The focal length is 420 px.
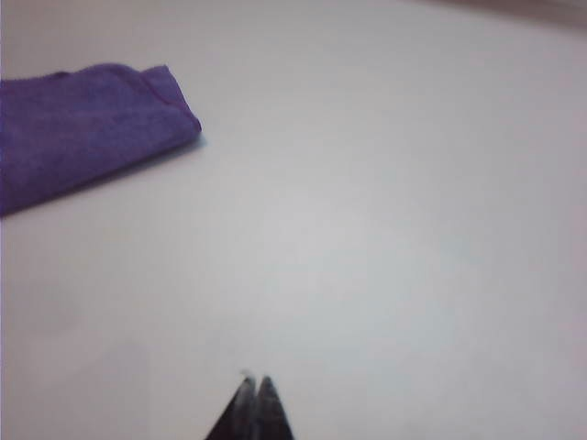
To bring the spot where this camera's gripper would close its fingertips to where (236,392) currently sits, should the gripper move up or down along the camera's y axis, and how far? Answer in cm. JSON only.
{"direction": "down", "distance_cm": 4.7}

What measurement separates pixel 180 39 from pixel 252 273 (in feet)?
1.079

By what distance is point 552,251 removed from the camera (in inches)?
10.23

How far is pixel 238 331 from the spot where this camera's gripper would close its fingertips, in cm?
13.4

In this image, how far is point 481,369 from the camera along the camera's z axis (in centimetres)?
21.0

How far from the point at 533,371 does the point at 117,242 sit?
248 millimetres

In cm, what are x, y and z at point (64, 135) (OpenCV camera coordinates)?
(-17.2, -6.1, 30.8)

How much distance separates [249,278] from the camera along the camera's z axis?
0.814 feet

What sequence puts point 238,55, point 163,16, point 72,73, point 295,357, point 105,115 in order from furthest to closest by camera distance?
point 163,16, point 238,55, point 72,73, point 105,115, point 295,357

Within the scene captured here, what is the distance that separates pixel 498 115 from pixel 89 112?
0.344m

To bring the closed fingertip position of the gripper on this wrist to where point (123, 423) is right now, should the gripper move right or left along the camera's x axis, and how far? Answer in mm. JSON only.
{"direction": "left", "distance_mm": 72}

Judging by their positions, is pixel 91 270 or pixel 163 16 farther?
pixel 163 16

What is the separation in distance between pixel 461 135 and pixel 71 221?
11.81 inches

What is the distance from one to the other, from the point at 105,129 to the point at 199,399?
0.683ft

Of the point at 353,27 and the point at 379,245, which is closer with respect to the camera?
the point at 379,245

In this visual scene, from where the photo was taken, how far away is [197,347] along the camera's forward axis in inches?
8.62

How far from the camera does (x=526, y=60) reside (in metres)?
0.423

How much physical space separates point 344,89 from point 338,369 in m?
0.268

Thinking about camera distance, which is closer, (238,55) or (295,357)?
(295,357)

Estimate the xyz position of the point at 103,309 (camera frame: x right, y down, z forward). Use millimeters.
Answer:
(-110, 51, 235)

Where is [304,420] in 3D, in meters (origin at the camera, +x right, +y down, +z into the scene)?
(0.002, 0.094, 0.194)

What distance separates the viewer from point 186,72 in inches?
16.27

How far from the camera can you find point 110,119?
0.316m

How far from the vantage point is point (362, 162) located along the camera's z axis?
31.9 centimetres

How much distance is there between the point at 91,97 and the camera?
1.187 feet

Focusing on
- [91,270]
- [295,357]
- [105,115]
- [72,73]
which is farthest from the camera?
[72,73]

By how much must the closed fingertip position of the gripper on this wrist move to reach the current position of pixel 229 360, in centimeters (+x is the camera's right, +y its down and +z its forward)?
(-2.6, 3.6, 11.8)
